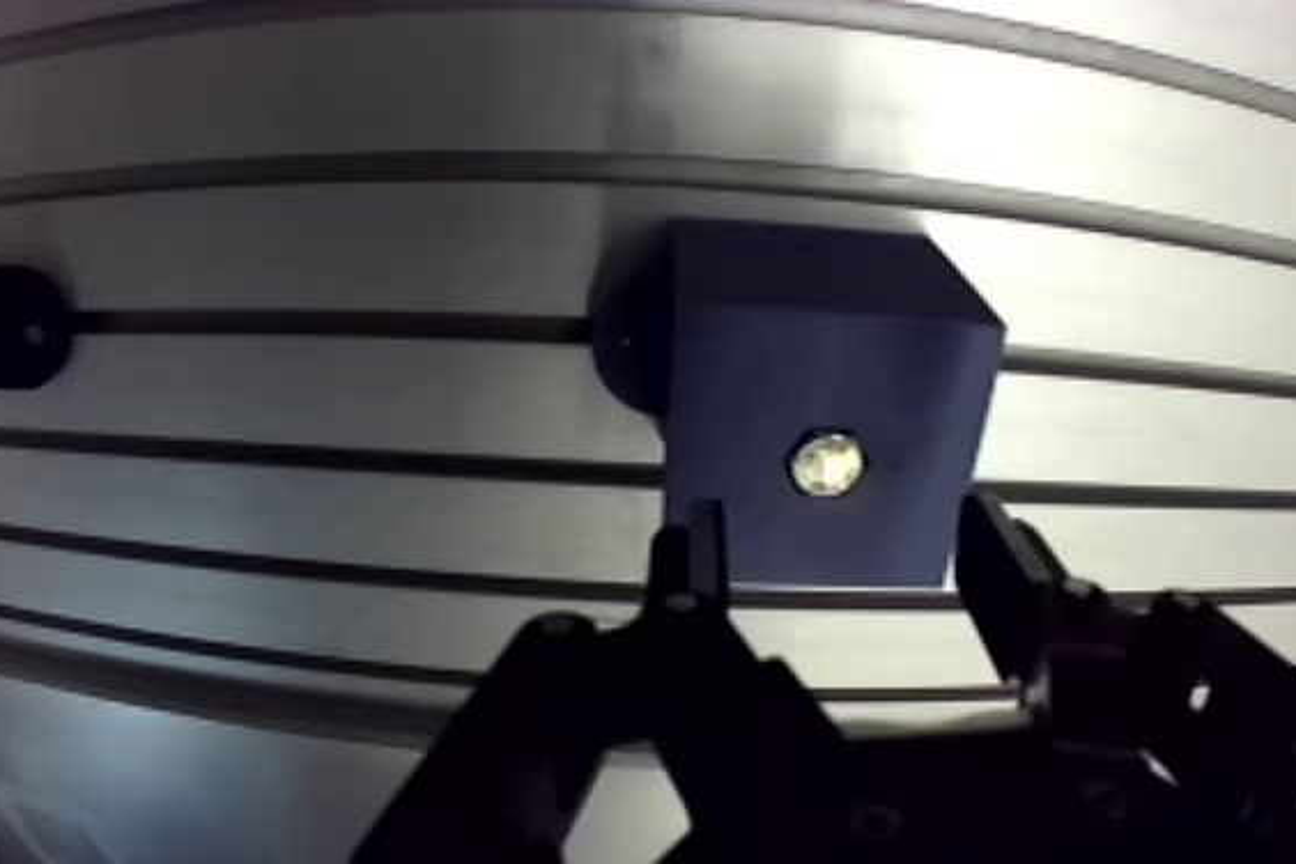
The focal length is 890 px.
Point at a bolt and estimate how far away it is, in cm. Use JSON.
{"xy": [828, 465], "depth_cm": 20.2}
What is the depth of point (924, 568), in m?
0.22
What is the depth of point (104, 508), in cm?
29.5
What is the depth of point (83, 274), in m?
0.25
